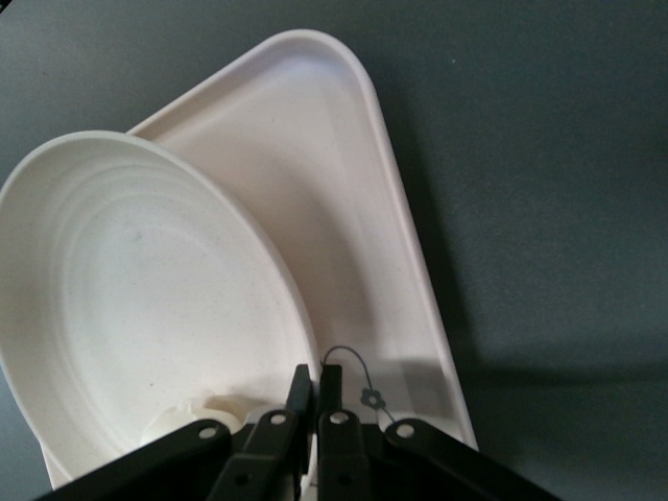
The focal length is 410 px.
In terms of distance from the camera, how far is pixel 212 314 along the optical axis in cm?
20.5

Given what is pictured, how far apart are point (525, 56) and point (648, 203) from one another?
5.8 centimetres

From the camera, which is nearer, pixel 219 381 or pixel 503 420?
pixel 503 420

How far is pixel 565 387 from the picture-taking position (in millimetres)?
136

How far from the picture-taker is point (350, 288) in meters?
0.179

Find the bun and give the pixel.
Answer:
(209, 412)

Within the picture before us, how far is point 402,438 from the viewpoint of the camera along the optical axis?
108 mm

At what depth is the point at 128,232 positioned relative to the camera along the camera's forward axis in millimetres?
218

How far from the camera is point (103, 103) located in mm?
220

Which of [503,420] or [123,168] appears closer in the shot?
[503,420]

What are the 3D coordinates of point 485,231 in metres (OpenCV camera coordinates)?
(0.051, -0.007, 0.138)

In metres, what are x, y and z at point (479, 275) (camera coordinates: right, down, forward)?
(0.050, 0.008, 0.142)

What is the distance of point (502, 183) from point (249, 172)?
0.114 metres

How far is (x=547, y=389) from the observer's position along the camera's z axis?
5.45 inches

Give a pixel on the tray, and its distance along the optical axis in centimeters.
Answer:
(344,209), 17.5 centimeters

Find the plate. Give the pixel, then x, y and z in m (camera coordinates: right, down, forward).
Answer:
(137,313), at (-0.113, 0.035, 0.228)

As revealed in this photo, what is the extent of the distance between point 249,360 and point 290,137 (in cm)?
10.9

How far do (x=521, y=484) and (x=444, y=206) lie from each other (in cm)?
8.9

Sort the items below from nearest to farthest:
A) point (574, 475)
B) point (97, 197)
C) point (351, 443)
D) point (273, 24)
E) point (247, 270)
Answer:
point (351, 443) < point (574, 475) < point (273, 24) < point (247, 270) < point (97, 197)

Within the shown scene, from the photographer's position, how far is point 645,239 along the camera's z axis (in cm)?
11.8
